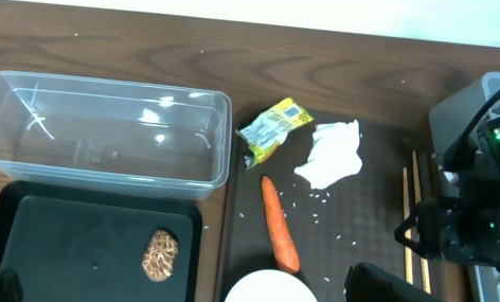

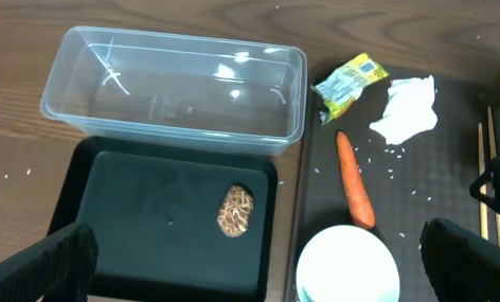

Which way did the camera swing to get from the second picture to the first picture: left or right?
Right.
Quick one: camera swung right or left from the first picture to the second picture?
Left.
